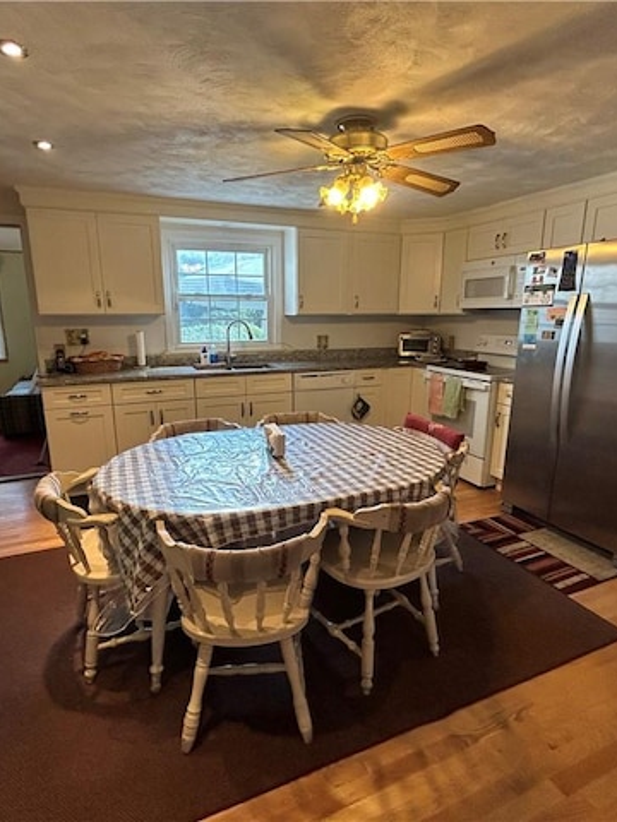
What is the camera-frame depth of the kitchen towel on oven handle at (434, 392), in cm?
407.0
